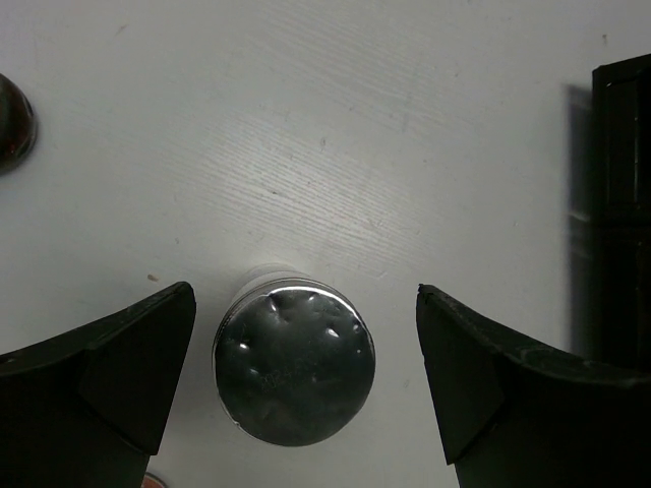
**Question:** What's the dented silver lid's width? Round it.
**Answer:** 6 cm

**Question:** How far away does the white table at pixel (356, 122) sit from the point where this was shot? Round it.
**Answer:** 29 cm

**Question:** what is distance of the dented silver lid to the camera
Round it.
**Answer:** 14 cm

